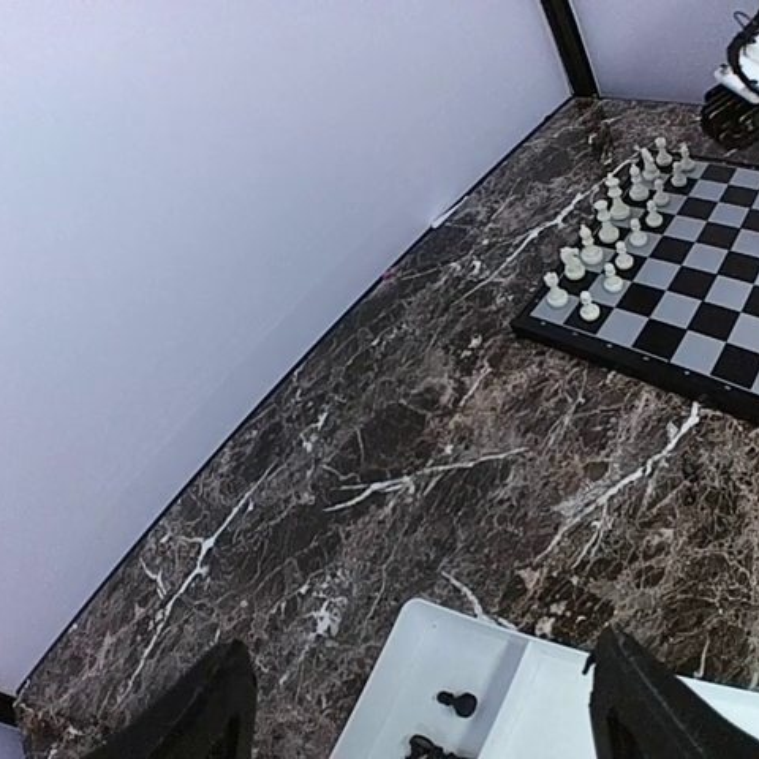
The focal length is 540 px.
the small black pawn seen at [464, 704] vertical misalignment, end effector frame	Down: 8 inches.
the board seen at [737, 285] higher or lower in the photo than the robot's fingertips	Higher.
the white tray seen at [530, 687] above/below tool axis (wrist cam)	Down: 7 inches.
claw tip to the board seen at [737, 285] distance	15 inches.
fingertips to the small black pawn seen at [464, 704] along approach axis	4 inches.
